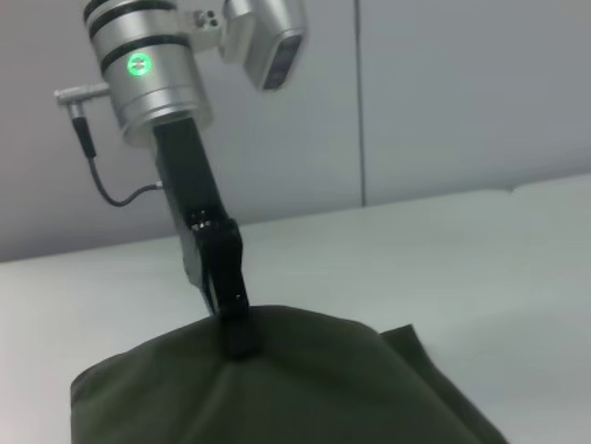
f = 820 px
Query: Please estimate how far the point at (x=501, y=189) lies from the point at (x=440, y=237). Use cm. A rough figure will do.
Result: ~19 cm
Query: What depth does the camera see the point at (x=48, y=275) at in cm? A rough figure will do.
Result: ~77 cm
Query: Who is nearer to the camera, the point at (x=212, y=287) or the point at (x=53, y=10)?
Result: The point at (x=212, y=287)
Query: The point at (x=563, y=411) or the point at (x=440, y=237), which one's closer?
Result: The point at (x=563, y=411)
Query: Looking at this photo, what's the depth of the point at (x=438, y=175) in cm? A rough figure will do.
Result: ~92 cm
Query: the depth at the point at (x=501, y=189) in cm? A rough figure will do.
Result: ~94 cm
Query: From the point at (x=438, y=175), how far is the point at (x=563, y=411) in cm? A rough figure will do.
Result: ~47 cm
